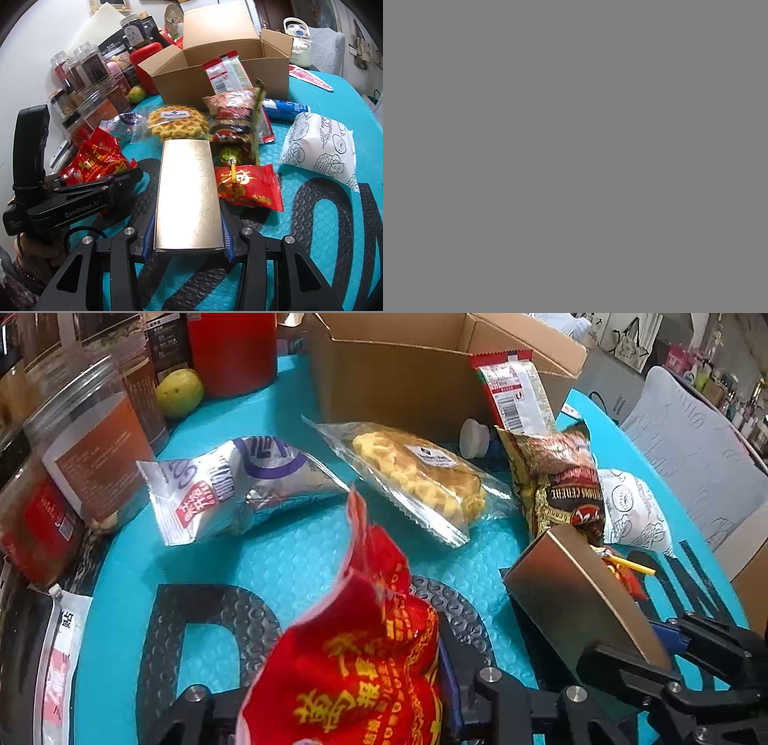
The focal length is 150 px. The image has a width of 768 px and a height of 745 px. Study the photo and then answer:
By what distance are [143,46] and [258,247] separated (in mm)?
459

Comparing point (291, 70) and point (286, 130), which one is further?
point (291, 70)

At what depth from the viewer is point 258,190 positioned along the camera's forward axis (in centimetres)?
10.5

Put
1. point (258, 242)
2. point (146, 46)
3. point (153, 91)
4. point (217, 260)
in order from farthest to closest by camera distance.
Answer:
point (153, 91) > point (146, 46) > point (217, 260) > point (258, 242)

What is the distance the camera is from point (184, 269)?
105mm

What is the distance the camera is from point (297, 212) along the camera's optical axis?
103mm

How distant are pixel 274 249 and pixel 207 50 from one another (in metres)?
0.47

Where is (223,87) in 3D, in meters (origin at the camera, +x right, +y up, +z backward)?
(0.048, 0.101, -0.175)

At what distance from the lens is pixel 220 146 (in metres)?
0.14

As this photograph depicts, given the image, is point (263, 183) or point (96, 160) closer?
point (263, 183)

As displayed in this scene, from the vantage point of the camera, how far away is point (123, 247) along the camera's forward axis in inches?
2.40

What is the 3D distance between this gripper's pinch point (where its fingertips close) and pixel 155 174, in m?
0.08

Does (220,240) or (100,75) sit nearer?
(220,240)

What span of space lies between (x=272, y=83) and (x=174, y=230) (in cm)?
23.7

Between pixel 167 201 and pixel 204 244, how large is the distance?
0.04m

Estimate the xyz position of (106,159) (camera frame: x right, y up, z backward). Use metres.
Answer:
(-0.097, 0.004, -0.156)

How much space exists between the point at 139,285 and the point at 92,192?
99mm

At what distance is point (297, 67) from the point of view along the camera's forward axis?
0.834 feet

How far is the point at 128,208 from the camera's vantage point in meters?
0.17

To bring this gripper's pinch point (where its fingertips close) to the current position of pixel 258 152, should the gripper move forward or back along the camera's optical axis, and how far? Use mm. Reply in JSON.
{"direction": "forward", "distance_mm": 31}

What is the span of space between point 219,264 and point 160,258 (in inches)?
2.18

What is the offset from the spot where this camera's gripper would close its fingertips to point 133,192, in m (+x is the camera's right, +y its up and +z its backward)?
(-0.073, -0.001, -0.053)

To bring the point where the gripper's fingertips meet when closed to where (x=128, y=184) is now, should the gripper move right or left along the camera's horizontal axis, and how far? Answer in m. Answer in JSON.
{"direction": "left", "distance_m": 0.070}

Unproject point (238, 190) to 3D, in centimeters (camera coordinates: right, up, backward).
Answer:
(3.9, -2.1, -11.0)

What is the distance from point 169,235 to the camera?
0.274 feet

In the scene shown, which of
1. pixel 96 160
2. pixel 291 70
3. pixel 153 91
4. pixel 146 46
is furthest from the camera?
pixel 153 91

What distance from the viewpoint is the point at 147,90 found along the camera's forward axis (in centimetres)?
39.5
